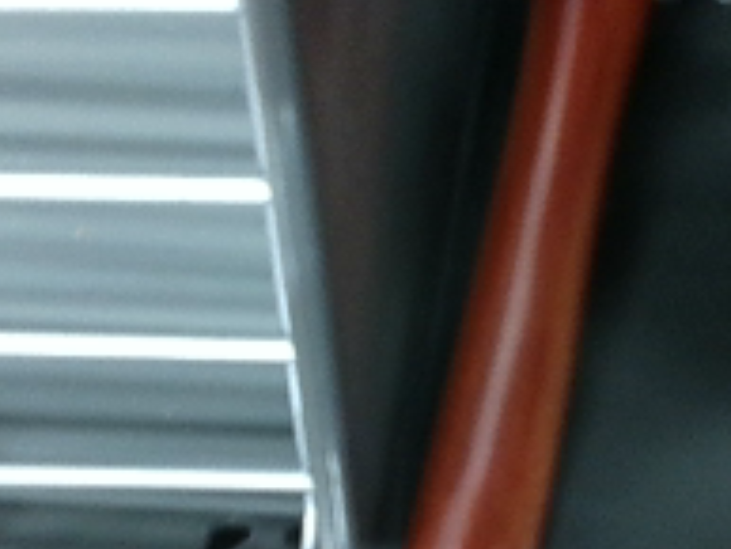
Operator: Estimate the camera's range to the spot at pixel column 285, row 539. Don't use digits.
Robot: Ten inches.
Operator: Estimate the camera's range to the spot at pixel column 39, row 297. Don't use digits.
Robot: Nine inches.
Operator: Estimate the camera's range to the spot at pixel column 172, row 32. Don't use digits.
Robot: Seven inches.
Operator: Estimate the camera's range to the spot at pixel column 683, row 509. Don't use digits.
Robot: Three inches.
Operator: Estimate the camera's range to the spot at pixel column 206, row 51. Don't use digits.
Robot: Seven inches.
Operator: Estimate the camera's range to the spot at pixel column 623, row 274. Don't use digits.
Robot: Four inches.
